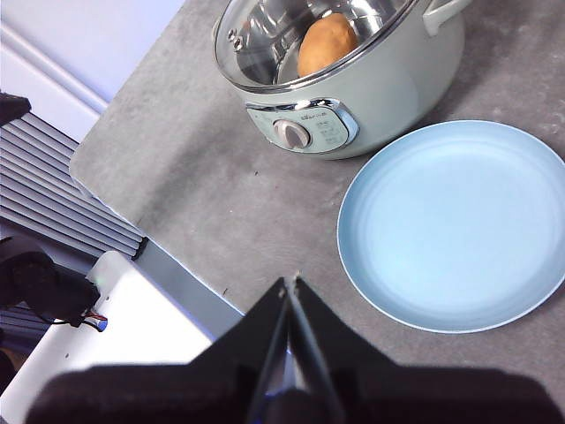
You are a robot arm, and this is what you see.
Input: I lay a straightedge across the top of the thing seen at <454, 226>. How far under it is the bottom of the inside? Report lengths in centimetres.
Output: 1.9
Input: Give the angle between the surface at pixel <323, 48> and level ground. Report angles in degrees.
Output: 17
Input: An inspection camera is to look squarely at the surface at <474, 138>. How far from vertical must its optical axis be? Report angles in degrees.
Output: 45
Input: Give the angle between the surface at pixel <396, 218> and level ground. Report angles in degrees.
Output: 0
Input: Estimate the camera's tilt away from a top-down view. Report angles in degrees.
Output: 41
